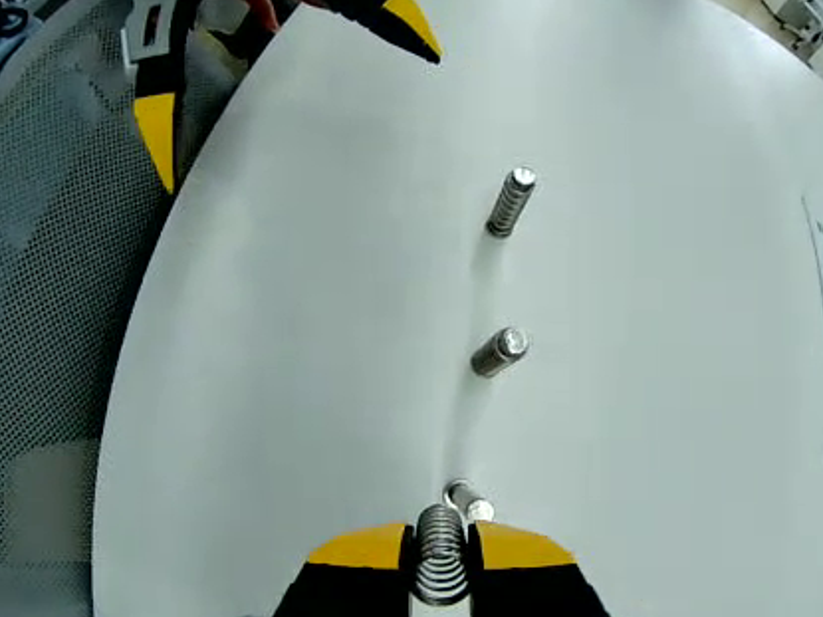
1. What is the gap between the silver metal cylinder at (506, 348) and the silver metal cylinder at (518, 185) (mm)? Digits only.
73
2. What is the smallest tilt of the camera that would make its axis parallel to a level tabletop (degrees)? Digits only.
72
